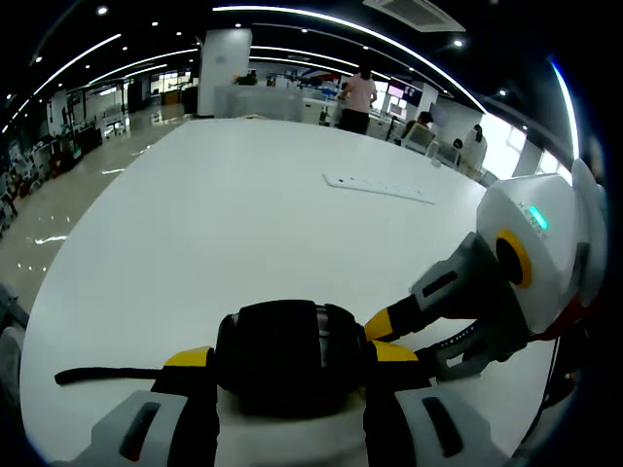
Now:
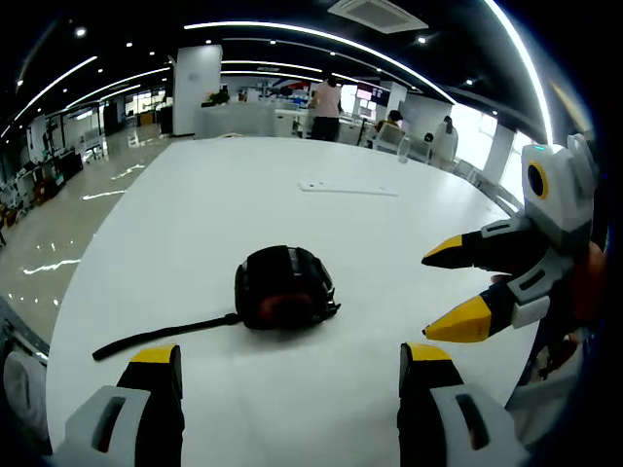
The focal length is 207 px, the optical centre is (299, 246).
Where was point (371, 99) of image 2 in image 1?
[402, 97]
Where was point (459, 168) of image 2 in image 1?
[485, 179]
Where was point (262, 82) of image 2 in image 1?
[291, 70]
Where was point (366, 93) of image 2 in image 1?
[398, 91]
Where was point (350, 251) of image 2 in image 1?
[381, 275]
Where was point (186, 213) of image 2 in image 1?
[179, 203]
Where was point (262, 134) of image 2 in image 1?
[286, 119]
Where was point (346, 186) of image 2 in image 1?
[377, 186]
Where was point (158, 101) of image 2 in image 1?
[184, 81]
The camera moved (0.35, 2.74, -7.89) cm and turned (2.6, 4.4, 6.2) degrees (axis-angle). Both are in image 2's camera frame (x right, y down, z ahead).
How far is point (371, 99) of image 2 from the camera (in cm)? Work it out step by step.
Match in image 1: (402, 97)
Lens distortion: too large to triangulate
Estimated depth ≈ 363.4 cm
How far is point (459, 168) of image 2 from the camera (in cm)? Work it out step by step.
Match in image 1: (485, 179)
Lens distortion: too large to triangulate
Estimated depth ≈ 351.7 cm
